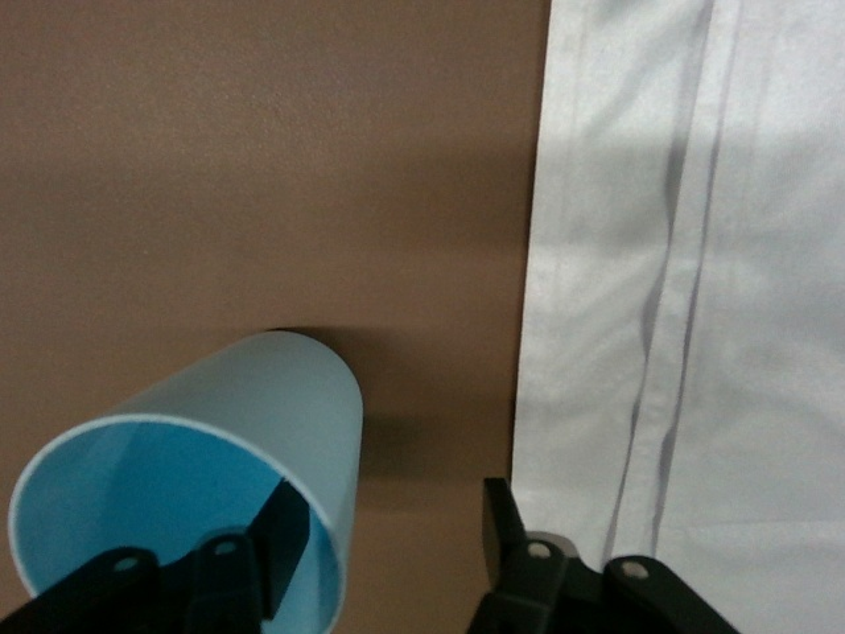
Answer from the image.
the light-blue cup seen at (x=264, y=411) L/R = left
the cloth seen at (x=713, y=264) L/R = right
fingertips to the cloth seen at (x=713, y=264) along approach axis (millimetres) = 9
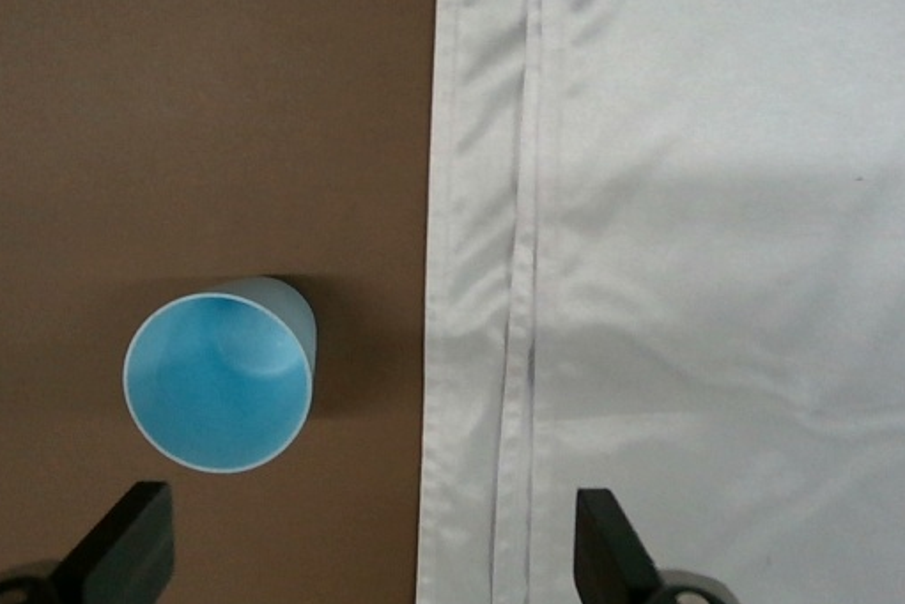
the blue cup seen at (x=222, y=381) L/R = left
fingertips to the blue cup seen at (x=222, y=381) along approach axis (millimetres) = 180
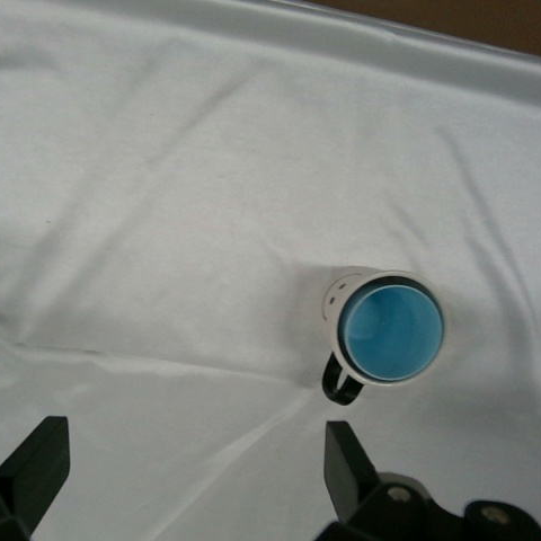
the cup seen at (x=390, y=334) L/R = right
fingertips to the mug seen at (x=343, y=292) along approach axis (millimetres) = 194
